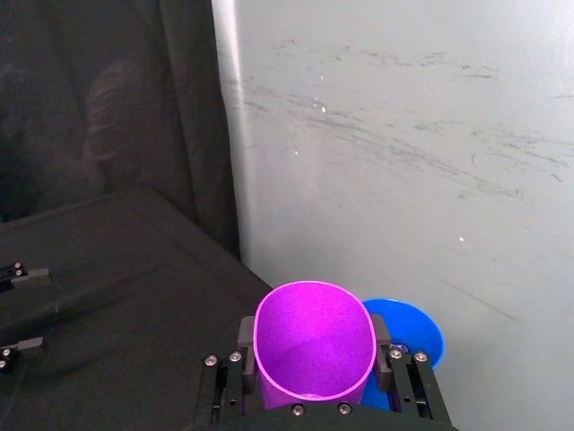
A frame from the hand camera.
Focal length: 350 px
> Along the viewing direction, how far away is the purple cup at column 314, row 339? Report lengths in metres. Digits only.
0.174
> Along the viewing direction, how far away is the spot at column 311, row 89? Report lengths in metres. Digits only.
0.699
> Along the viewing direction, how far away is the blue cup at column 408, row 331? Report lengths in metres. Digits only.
0.246
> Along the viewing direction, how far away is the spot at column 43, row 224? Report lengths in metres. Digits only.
0.678
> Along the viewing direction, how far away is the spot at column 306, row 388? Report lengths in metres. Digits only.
0.180
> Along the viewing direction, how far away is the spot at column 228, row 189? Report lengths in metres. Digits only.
0.965
